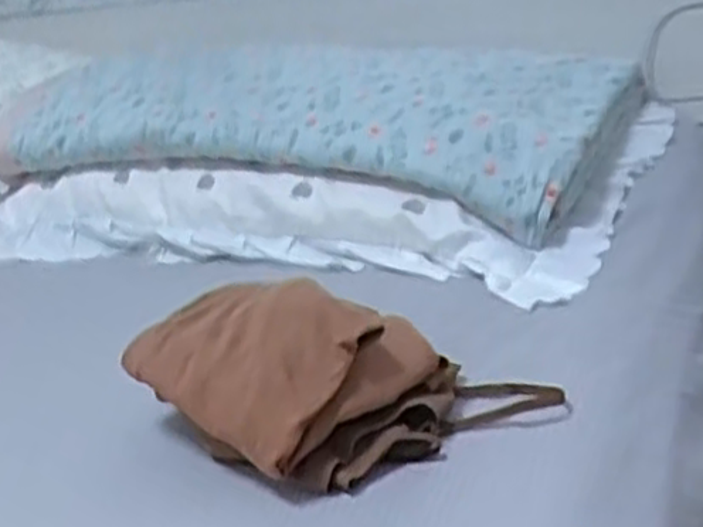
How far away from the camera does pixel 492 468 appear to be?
63.3 cm

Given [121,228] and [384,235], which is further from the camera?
[121,228]

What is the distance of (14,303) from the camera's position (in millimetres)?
1083

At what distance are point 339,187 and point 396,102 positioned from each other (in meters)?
0.10

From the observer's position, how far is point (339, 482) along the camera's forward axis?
0.62m

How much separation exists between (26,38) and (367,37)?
51.2 cm

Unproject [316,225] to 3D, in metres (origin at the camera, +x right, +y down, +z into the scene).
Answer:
(-0.035, -0.038, 0.970)

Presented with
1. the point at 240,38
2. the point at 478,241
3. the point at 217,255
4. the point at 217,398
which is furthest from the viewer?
the point at 240,38

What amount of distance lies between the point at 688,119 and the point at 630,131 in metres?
0.11

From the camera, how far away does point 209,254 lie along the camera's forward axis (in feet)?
3.31

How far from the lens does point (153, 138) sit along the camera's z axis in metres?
1.03

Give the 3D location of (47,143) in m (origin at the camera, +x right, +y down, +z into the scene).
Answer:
(-0.349, -0.138, 1.094)

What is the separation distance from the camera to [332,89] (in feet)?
3.23

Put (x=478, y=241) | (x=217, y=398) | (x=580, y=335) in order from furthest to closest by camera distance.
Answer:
1. (x=478, y=241)
2. (x=580, y=335)
3. (x=217, y=398)

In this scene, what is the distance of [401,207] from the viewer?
0.93 metres

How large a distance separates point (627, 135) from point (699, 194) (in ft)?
0.35

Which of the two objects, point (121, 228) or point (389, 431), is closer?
point (389, 431)

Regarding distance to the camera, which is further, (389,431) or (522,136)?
(522,136)

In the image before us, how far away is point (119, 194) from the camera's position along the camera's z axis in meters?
1.07

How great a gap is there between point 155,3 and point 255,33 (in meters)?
0.20

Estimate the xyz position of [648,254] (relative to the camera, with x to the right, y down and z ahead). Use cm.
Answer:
(27.8, -0.9, 90.7)

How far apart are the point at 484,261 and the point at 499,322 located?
0.297 feet

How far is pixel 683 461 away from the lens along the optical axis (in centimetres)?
67.3
